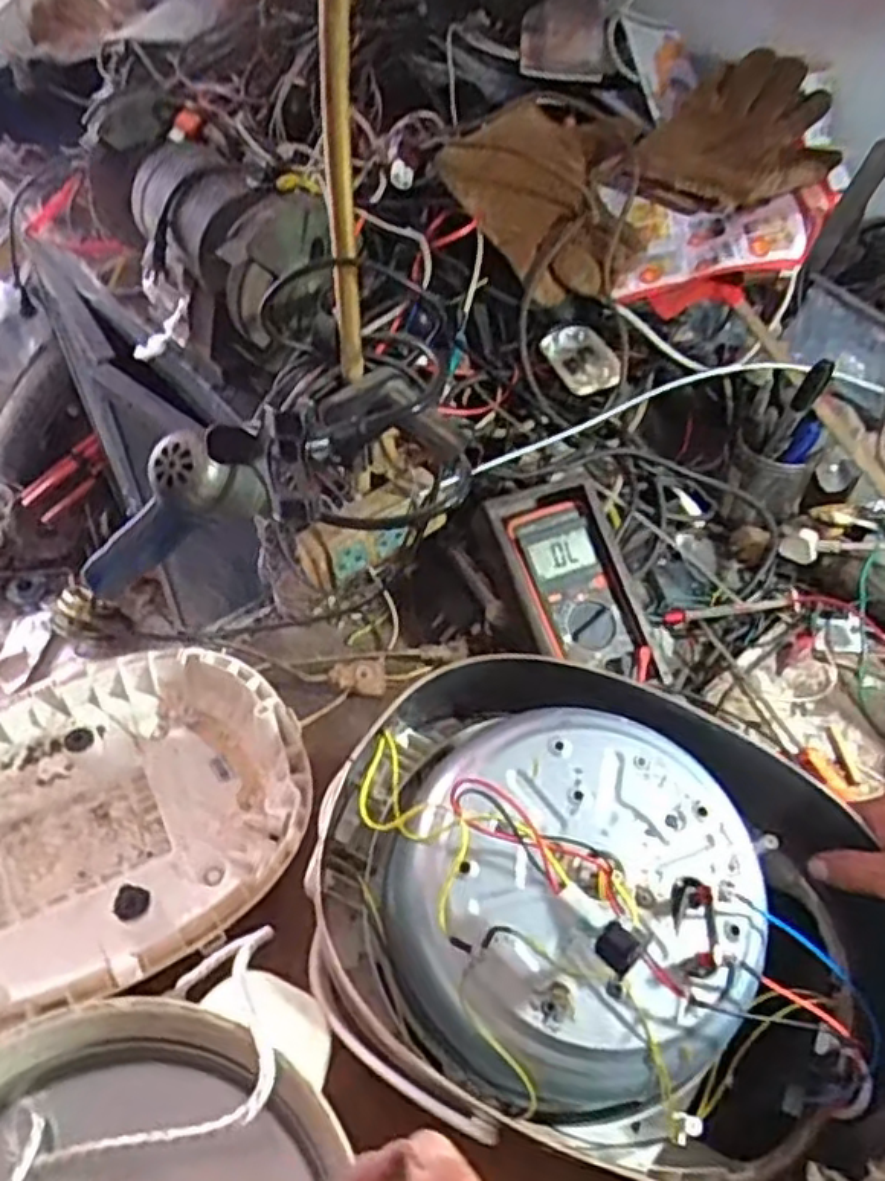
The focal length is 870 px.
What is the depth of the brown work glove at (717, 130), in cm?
90.9
